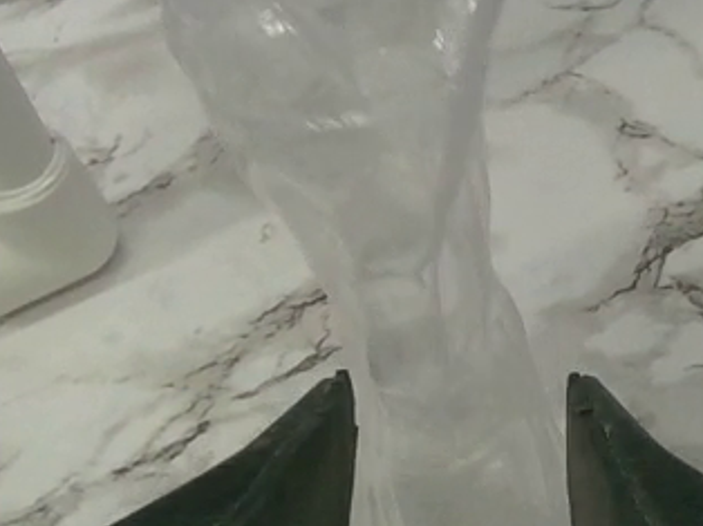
How far is the surface at (54, 110) away from the surface at (616, 419)? (in inches) Roughly is fine. Format: JSON
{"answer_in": 12}
How far is the surface at (652, 222) away from the surface at (578, 57)? (in inches) Roughly is fine. Format: JSON
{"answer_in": 3}
How far is the surface at (625, 153) away from the surface at (686, 381)? (in inches) Roughly is fine. Format: JSON
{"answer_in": 4}
